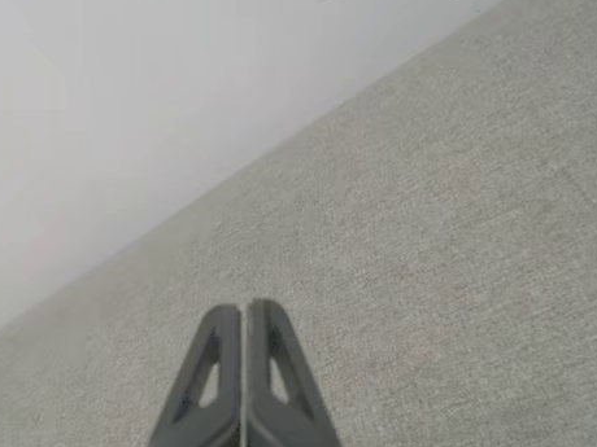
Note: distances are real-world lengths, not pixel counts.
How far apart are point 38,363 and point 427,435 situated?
30.7 cm

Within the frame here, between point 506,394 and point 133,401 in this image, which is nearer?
point 506,394

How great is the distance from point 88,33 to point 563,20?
1.260 ft

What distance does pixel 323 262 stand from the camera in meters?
0.314

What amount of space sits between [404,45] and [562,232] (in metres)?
0.375

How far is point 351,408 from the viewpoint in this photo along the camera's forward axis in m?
0.246

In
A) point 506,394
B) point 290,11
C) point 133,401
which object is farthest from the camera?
point 290,11

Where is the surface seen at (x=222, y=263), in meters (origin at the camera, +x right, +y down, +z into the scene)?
(-0.044, 0.023, 0.366)

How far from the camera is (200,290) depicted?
1.181 ft

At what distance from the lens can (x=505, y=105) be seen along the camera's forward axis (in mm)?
322

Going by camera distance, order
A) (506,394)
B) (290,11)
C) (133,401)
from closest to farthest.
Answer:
(506,394) < (133,401) < (290,11)

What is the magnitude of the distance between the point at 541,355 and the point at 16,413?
0.325 metres

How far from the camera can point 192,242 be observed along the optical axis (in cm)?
41.3

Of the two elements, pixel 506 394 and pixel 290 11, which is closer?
pixel 506 394

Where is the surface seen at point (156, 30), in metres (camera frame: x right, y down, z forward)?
(-0.128, -0.173, 0.559)

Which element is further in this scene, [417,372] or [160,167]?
[160,167]

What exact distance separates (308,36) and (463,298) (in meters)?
0.385

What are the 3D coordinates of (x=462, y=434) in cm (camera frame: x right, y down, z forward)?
(5.3, 6.9, 21.8)

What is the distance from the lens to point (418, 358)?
9.64 inches

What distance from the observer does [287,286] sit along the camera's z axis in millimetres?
315

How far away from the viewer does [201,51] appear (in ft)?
1.887

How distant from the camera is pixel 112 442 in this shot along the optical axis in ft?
1.031
